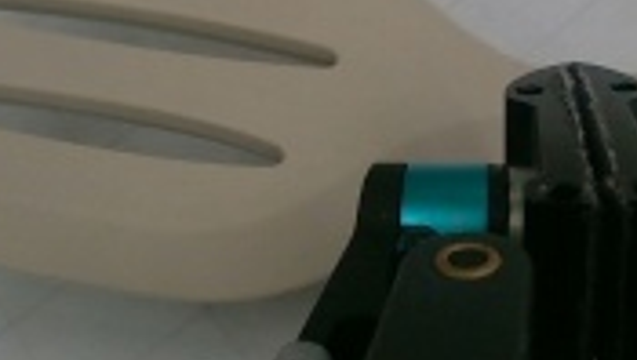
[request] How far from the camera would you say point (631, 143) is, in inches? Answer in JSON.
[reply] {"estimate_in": 3.0}
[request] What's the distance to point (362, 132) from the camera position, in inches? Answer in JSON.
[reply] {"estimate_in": 4.1}
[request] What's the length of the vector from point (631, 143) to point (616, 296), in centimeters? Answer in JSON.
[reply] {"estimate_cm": 1.6}
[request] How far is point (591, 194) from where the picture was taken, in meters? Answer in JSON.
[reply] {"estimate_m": 0.072}
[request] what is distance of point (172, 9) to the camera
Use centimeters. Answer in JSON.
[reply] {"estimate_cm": 11.4}
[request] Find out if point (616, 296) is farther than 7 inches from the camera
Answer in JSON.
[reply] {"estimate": false}
